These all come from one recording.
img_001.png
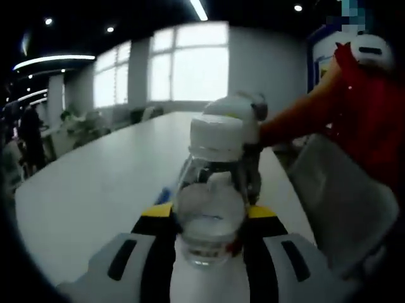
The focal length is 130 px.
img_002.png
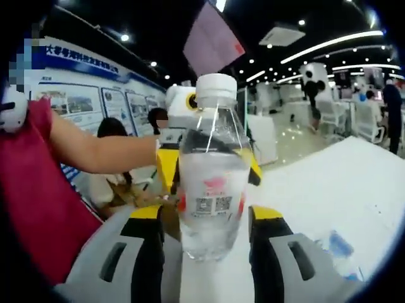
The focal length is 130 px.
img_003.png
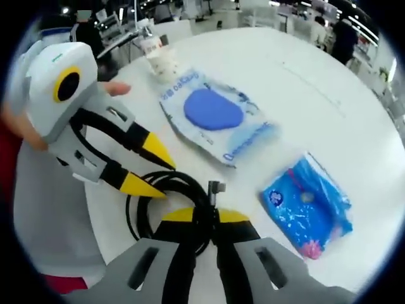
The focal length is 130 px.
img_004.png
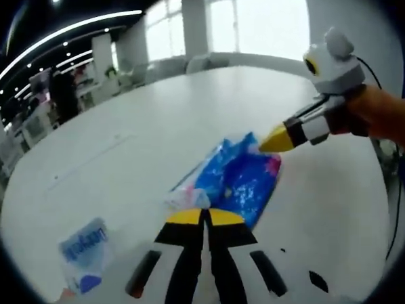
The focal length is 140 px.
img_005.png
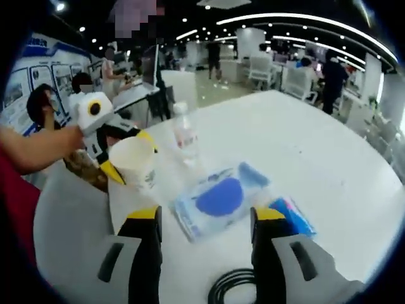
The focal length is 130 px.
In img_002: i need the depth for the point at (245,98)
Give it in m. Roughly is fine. 0.6 m
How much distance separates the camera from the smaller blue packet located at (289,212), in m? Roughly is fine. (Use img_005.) 0.2 m
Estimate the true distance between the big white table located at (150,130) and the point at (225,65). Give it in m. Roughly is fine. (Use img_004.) 2.4 m
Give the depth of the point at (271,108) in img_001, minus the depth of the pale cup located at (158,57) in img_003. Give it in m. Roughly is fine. 2.0 m
